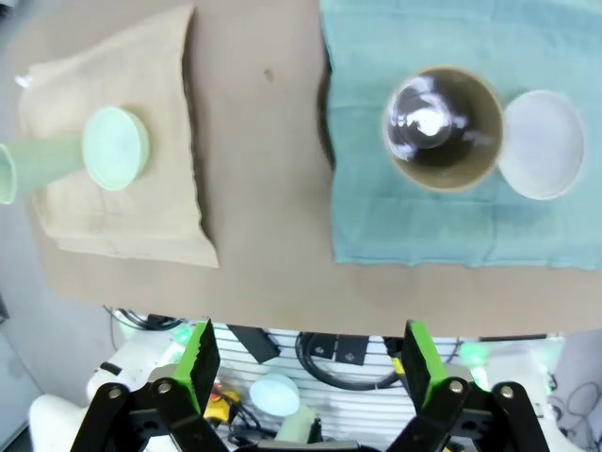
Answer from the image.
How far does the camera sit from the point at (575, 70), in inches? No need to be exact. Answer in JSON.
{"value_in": 11}
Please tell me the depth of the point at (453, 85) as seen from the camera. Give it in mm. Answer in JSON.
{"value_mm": 227}
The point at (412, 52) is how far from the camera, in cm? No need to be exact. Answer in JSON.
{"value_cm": 33}
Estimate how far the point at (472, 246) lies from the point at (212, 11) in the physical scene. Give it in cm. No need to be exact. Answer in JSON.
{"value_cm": 43}
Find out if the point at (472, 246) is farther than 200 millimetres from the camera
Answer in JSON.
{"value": true}
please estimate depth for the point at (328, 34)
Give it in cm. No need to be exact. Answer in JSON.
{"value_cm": 33}
